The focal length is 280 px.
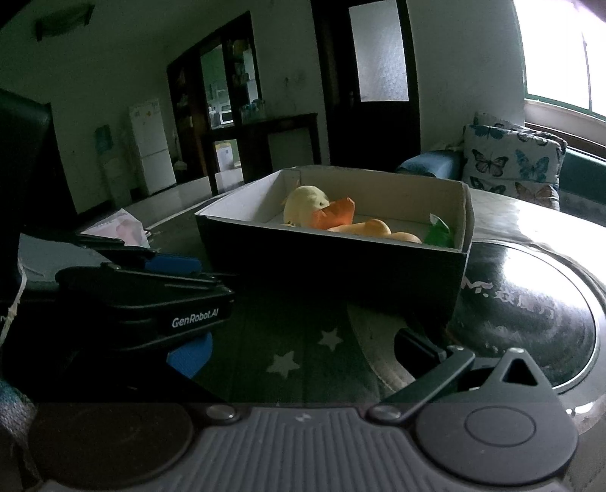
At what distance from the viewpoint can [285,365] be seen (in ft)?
0.665

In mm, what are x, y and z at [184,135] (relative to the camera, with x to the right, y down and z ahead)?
(-1944, -2103, 4077)

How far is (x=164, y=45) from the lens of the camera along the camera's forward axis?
3.156 m

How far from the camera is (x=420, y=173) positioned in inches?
45.61

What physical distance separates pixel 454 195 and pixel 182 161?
4.901 m

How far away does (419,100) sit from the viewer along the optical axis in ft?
5.390

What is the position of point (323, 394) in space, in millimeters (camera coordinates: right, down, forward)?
(15, 90, 176)

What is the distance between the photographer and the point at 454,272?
0.606ft

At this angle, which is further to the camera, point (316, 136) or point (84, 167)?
point (84, 167)

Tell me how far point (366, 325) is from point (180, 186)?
14.083 feet

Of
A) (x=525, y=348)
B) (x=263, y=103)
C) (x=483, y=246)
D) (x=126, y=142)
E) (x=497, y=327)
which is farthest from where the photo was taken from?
(x=126, y=142)

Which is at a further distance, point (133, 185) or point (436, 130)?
point (133, 185)

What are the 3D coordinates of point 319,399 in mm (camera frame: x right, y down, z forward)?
(12, 93, 173)

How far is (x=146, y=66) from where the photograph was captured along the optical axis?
3141 millimetres

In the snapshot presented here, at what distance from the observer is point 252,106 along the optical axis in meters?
2.377

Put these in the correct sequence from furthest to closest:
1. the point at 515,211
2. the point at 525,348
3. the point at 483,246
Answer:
the point at 515,211, the point at 483,246, the point at 525,348

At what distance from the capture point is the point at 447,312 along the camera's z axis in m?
0.205

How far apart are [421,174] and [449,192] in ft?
3.156

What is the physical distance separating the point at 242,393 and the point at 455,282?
0.176 metres

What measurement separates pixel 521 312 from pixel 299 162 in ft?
9.033

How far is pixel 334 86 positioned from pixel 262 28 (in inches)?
41.94

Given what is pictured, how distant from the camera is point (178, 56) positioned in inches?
122.63

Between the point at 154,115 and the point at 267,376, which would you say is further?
the point at 154,115
